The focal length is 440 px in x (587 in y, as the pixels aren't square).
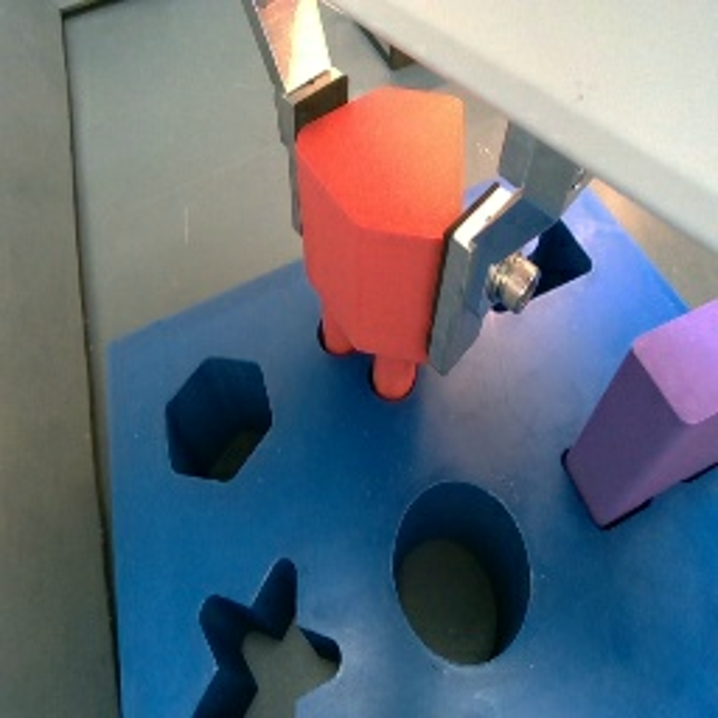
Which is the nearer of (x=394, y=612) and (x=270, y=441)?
(x=394, y=612)

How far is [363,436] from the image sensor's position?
16.0 cm

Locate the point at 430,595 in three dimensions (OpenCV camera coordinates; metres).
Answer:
(0.032, 0.071, 0.176)

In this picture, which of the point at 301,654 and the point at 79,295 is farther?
the point at 79,295

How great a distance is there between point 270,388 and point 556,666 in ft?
0.383

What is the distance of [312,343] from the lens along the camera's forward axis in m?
0.179

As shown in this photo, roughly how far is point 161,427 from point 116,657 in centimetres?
7.5

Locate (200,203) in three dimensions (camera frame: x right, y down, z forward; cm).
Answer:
(-10.2, -8.1, 29.9)

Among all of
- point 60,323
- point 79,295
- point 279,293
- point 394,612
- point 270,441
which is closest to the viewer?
point 394,612

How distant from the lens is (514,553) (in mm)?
149

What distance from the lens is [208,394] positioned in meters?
0.187

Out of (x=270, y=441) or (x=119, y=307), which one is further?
(x=119, y=307)

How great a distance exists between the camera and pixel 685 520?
14.0 cm

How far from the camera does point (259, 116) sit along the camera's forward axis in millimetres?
339

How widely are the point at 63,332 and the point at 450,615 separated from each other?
0.736ft

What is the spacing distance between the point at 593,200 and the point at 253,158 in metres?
0.222

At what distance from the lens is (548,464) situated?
0.496 feet

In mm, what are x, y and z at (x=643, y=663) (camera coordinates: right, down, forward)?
(84, 64, 124)

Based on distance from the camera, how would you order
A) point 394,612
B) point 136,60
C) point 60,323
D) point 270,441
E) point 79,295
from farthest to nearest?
point 136,60, point 79,295, point 60,323, point 270,441, point 394,612

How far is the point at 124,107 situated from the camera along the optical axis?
355 millimetres

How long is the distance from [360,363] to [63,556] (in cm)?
13.7

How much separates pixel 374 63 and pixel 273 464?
0.299m

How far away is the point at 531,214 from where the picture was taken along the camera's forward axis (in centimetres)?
9.7
